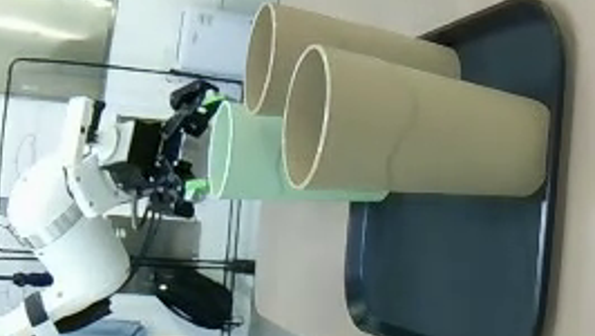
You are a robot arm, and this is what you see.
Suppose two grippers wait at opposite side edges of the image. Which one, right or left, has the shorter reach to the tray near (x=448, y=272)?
right
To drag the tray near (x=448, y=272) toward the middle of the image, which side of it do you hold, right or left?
left
